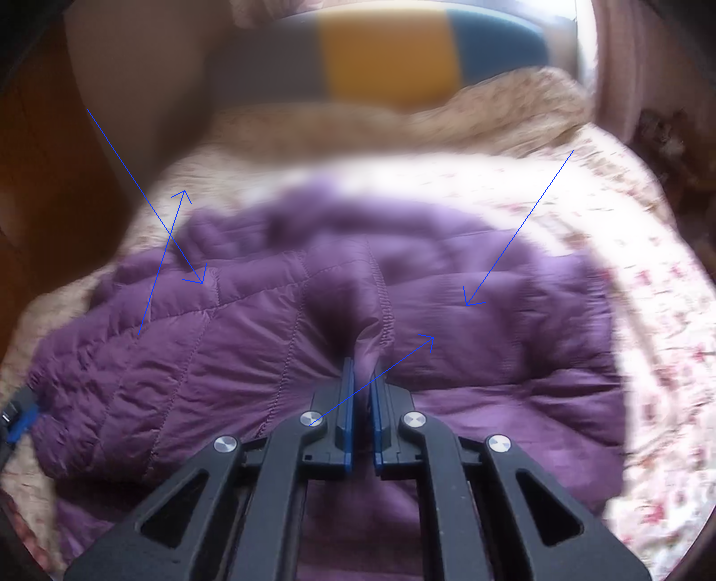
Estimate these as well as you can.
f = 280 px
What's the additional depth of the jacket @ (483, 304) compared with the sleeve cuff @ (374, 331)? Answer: around 2.8 centimeters
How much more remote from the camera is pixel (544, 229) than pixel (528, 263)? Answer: around 5.3 centimeters
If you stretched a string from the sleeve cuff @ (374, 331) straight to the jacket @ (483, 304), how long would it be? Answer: around 7.7 centimeters
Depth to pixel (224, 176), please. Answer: around 52.9 centimeters
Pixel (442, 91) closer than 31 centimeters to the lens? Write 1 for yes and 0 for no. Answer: 0
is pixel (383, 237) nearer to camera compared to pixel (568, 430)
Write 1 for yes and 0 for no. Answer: 0
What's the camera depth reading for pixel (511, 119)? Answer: around 60.3 centimeters
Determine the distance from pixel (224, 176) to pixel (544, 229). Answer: around 61.2 centimeters
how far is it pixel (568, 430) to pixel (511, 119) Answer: around 86.9 centimeters
